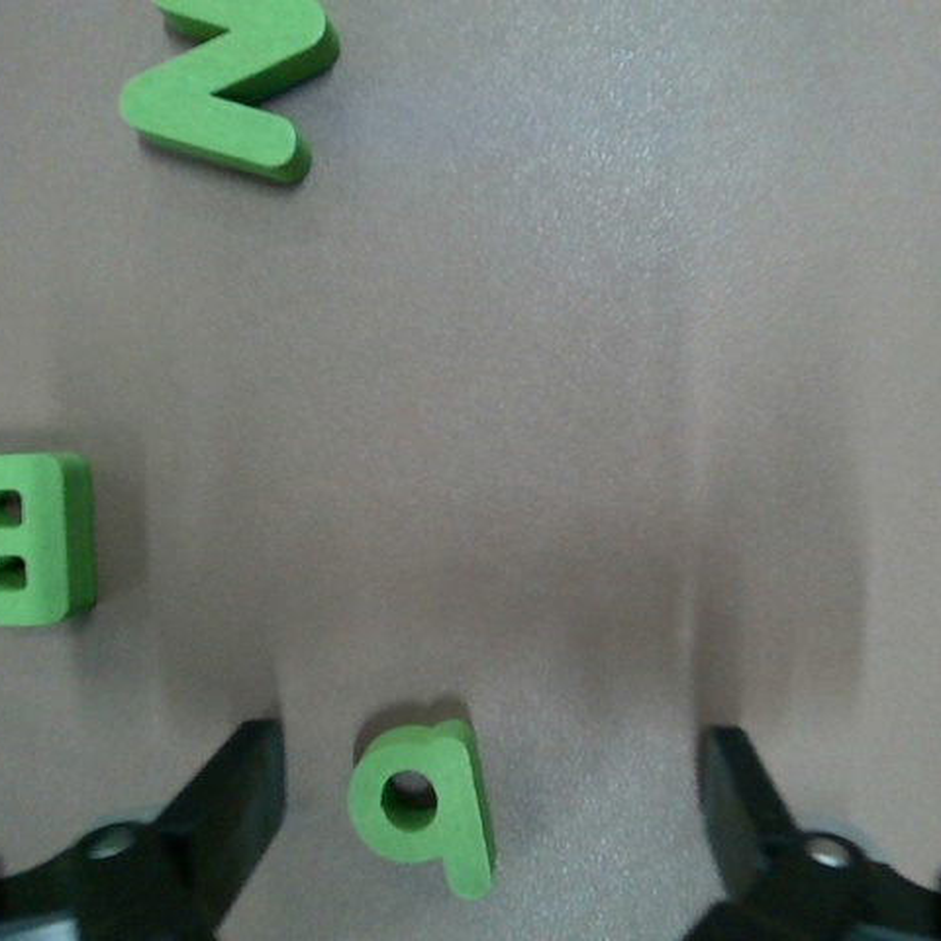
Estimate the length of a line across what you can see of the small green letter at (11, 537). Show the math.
Actual size ≈ 3.1 cm
Edges: (7, 456), (16, 626)
Size in pixels = √((16 - 7)² + (626 - 456)²) = 170 px
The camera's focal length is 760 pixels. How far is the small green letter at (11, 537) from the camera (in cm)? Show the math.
Distance = focal length · actual size / size in pixels = 760 · 3.1 / 170 = 13.9 cm
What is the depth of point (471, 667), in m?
0.148
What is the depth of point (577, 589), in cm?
14.6
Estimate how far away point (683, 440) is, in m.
0.144
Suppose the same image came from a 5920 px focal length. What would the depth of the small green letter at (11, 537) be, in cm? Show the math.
Distance = focal length · actual size / size in pixels = 5920 · 3.1 / 170 = 108.0 cm
